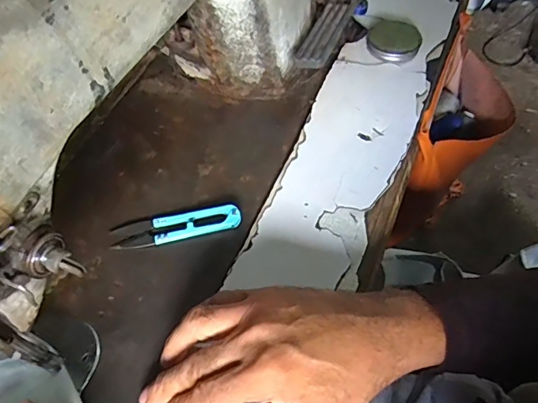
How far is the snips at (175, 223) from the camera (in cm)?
38.0
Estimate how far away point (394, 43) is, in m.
0.47
